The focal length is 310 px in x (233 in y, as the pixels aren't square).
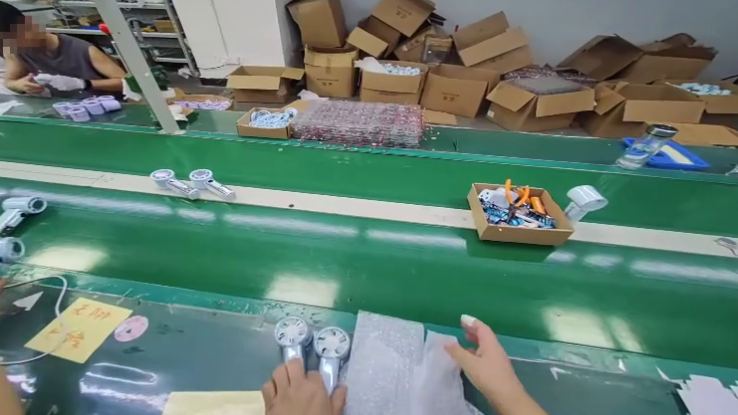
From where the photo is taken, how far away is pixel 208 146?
1180 mm

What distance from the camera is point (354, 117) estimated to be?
1.096 m

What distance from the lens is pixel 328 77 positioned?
2929mm

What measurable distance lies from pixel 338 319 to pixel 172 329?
30.0 centimetres

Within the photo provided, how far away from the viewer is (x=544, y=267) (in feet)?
2.649

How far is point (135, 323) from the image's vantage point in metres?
0.588

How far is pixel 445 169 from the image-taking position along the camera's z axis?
1248mm

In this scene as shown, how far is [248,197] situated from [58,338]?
1.631 ft

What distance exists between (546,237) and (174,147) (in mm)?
1349

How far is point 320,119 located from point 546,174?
0.940 meters

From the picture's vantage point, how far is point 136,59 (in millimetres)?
850

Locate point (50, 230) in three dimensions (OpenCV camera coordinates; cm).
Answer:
(-81.4, 7.6, 76.5)

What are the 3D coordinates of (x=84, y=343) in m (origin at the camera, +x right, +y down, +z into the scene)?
(-0.494, 0.308, 0.559)

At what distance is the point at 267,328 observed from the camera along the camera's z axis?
0.598m

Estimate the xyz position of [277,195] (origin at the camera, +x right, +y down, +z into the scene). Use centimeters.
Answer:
(-26.6, -4.9, 88.5)

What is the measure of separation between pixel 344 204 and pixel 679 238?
2.806 feet

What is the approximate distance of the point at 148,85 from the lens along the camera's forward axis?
36.64 inches
